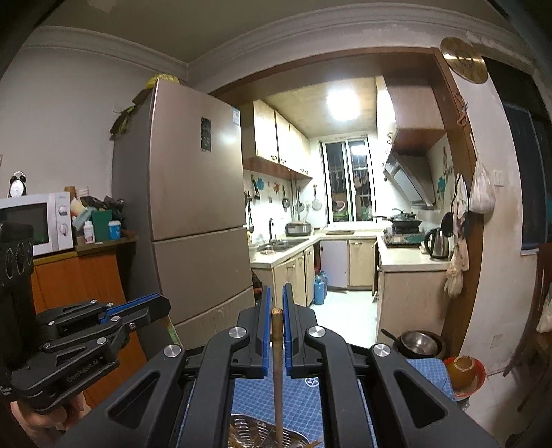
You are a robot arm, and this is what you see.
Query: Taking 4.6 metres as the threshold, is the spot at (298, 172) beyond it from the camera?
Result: No
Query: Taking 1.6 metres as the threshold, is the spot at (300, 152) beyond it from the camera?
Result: Yes
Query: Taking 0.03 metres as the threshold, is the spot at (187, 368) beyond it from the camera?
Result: Yes
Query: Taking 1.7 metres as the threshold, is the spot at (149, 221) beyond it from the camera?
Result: No
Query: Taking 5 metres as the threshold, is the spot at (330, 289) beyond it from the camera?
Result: No
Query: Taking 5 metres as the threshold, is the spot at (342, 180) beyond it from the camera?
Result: No
